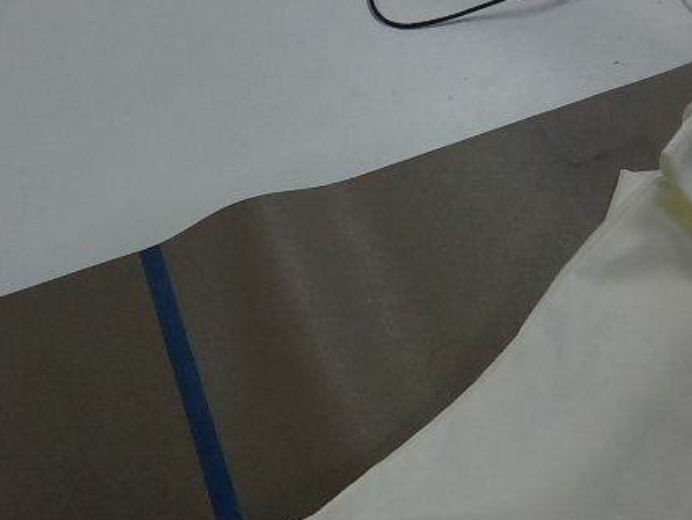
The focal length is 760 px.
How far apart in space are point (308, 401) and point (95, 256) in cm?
22.5

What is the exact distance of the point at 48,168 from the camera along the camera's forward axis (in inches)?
20.17

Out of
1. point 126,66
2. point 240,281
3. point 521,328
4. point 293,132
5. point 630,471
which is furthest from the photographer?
point 126,66

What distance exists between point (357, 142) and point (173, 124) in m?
0.130

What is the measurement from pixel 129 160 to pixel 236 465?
28.0cm

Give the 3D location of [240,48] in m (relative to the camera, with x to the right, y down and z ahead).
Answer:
(-0.079, -0.157, 0.562)

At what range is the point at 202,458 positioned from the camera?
302mm

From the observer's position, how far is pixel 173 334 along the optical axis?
330mm

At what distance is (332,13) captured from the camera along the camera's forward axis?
576 mm

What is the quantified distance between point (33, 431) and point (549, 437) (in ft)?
0.693

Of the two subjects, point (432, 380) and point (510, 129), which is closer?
point (432, 380)

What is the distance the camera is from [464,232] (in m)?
0.352

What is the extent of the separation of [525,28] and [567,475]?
36.8 centimetres

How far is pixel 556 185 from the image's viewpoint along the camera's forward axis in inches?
14.35

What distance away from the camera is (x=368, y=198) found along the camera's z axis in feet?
1.191

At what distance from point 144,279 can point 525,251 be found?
17.4cm

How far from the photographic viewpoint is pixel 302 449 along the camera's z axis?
0.304 meters

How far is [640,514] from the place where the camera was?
11.30 inches

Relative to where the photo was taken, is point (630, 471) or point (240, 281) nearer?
point (630, 471)

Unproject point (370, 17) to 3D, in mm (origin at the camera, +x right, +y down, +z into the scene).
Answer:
(18, -182, 573)

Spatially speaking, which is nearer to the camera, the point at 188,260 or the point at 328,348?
the point at 328,348

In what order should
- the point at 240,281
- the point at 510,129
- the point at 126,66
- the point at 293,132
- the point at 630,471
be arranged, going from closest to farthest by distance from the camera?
the point at 630,471
the point at 240,281
the point at 510,129
the point at 293,132
the point at 126,66

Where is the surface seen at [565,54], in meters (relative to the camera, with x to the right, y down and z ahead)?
(0.156, -0.145, 0.546)
